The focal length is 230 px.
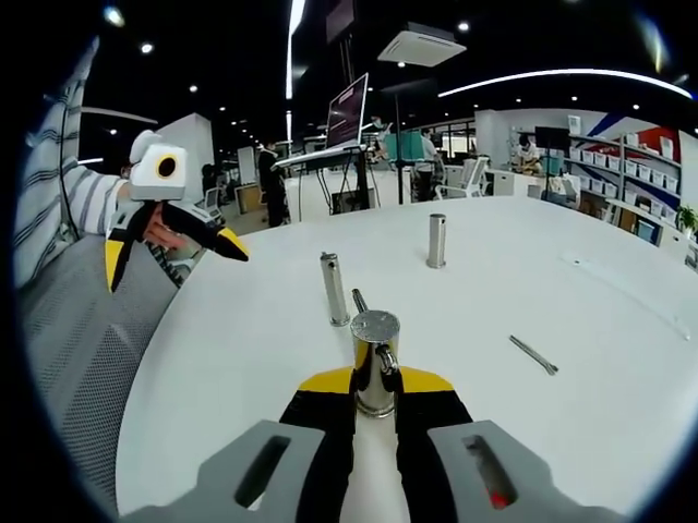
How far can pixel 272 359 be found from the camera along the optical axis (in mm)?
164

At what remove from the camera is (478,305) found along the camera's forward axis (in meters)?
0.204

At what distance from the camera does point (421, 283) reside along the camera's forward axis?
0.827 feet

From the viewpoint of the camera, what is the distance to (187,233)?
0.214m

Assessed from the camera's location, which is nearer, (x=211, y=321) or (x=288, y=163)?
(x=211, y=321)

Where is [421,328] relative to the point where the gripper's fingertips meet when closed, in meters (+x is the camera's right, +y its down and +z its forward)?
(0.045, -0.010, 0.061)

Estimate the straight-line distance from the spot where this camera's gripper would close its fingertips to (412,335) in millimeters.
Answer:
66

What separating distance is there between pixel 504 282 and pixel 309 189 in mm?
1920

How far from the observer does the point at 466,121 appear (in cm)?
460.3

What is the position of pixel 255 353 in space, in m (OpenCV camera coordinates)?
(-0.091, 0.073, 0.169)

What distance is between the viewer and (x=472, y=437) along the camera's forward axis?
47mm

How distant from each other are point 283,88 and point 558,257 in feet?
14.925

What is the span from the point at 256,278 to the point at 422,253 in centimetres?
23.9

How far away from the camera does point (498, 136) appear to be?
4.317 m

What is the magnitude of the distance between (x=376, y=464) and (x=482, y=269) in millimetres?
250

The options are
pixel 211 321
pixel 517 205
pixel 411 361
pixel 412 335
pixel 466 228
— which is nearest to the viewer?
pixel 411 361

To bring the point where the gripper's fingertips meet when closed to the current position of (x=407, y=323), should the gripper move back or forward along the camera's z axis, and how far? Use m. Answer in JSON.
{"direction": "forward", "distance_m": 0.070}

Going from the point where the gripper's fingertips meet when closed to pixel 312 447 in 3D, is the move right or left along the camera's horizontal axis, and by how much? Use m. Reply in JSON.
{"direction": "left", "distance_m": 0.018}

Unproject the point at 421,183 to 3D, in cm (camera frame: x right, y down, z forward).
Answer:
(105.0, -152.2, 393.9)

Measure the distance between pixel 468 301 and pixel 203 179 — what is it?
167.57 inches

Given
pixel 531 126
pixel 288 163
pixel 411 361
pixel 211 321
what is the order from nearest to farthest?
pixel 411 361 < pixel 211 321 < pixel 288 163 < pixel 531 126

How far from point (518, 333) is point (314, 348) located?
17.3 cm

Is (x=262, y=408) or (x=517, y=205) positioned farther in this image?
(x=517, y=205)

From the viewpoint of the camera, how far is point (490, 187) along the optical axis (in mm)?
2994

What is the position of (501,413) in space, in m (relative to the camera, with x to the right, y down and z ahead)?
(0.084, 0.090, 0.102)

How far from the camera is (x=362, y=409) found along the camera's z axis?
117 millimetres

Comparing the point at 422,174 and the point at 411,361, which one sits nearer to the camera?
the point at 411,361
